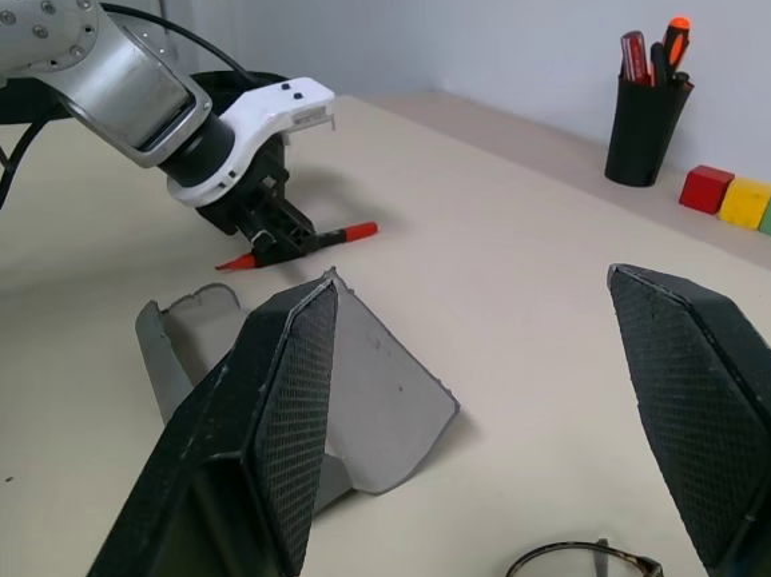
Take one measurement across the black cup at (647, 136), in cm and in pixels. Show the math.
Physical size ~ 11.4 cm
Endpoints: (640, 186), (655, 87)
Apparent size = sqrt((655 - 640)**2 + (186 - 87)**2) = 100 px
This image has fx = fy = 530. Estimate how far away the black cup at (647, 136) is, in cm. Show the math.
Distance = focal length * physical size / apparent size = 530 * 11.4 / 100 = 60.4 cm
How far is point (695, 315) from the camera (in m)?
0.074
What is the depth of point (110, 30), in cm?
27.6
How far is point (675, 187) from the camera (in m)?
0.627
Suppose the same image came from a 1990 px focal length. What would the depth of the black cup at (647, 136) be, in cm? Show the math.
Distance = focal length * physical size / apparent size = 1990 * 11.4 / 100 = 226.9 cm
